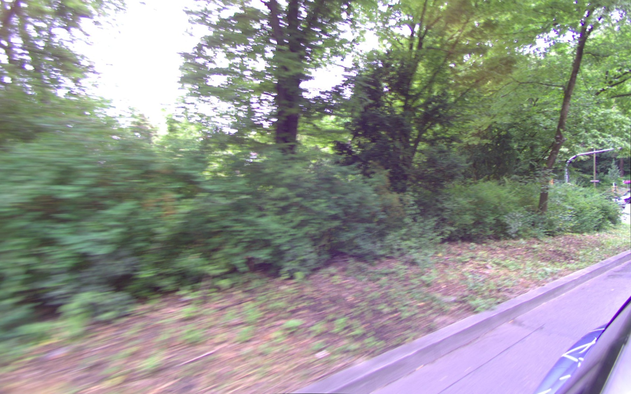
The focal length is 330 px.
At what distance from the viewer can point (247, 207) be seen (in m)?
5.50

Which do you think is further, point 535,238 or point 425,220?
point 535,238

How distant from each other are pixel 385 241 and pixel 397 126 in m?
3.06

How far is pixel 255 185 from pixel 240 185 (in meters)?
0.91

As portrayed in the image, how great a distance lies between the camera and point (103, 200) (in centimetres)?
388

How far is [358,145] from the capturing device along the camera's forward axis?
875cm

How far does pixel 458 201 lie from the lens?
855 cm

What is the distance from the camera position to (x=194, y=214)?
12.8ft

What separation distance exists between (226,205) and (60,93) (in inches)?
189

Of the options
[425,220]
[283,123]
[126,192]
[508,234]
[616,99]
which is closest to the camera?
[126,192]

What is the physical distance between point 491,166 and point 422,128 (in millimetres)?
11069

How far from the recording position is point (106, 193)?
3439 millimetres

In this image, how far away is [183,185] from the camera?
425cm

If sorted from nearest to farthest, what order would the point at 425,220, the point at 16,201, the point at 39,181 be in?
the point at 39,181, the point at 16,201, the point at 425,220

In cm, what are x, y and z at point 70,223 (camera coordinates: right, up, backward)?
(-229, -27, -310)

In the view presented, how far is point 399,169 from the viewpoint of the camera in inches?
320

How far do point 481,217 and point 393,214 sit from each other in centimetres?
267

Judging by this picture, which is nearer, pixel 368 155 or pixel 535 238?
pixel 368 155

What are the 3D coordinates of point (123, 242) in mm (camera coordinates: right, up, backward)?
(-1985, -498, -3446)

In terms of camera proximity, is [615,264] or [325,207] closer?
[325,207]

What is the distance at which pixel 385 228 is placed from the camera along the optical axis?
6.92 m

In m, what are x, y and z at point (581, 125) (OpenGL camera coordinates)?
(12.09, 2.92, -14.59)

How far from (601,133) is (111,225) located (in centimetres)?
1791
